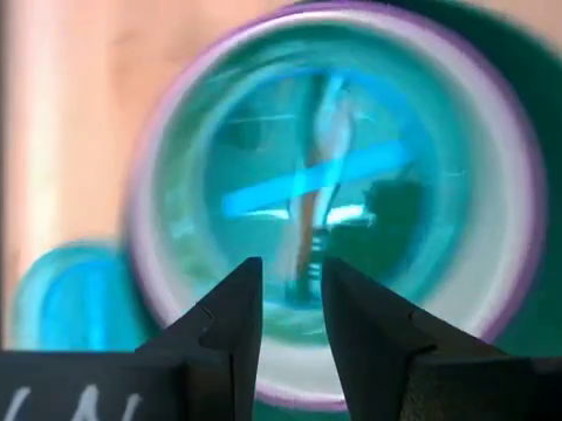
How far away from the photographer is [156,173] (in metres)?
0.211

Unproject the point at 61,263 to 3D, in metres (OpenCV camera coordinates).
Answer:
(-0.177, 0.043, 0.294)

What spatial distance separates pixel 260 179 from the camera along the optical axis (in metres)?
0.205

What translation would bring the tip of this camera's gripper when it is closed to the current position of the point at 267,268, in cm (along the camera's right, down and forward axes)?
(-1.1, 1.0, 9.0)

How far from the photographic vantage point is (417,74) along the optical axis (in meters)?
0.172

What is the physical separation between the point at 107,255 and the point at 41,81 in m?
0.154

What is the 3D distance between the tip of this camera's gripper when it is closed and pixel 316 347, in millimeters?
86

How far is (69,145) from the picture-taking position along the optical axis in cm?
29.4

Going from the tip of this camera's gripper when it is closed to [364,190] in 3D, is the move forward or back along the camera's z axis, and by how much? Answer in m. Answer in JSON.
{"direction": "forward", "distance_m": 0.078}

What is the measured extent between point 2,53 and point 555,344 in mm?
422

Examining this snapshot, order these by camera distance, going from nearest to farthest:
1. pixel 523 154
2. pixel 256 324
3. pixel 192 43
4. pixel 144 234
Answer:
pixel 256 324 → pixel 523 154 → pixel 144 234 → pixel 192 43

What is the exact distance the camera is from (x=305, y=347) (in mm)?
183

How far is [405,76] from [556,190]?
7.9 cm

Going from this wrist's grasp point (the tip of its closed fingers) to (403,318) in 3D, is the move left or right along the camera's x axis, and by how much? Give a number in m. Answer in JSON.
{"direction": "right", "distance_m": 0.018}

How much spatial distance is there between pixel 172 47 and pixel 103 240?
0.510 feet

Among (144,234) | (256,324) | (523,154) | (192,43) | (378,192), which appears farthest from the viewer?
(192,43)

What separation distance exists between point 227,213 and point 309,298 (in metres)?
0.063

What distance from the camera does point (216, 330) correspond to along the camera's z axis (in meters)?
0.064

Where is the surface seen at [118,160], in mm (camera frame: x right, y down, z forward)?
(-124, -38, 283)

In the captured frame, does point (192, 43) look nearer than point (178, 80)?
No

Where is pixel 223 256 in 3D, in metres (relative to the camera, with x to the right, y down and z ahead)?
(-0.032, 0.025, 0.205)

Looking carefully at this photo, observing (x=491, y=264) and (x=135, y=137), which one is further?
(x=135, y=137)

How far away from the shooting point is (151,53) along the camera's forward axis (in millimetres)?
271

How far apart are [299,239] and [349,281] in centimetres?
10.8

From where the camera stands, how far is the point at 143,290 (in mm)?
207

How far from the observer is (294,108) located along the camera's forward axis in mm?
199
